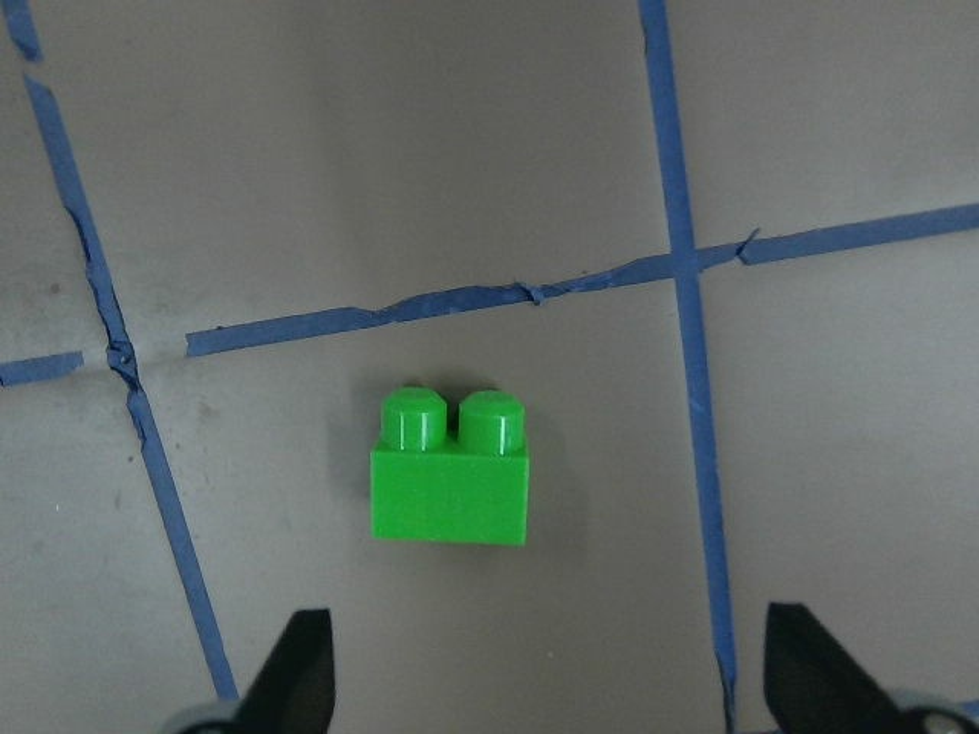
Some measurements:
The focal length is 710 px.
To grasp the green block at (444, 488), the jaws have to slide left.
